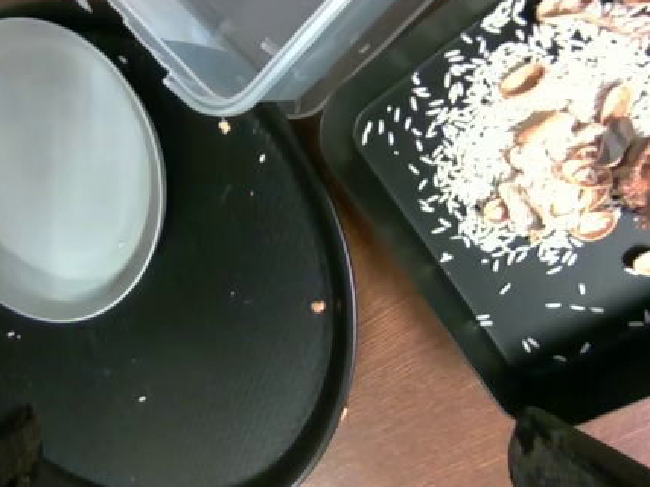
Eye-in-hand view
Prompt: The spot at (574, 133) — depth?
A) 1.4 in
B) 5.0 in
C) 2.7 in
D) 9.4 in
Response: D)

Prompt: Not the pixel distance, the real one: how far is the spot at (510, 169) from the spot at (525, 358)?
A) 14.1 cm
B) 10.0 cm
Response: B)

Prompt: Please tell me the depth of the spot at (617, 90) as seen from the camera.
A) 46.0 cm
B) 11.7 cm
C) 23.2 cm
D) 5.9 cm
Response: C)

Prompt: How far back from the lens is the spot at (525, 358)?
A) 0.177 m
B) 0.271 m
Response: B)

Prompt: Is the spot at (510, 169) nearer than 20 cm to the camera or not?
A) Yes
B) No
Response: B)

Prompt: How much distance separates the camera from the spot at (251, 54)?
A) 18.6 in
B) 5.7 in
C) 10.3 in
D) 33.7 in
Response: C)

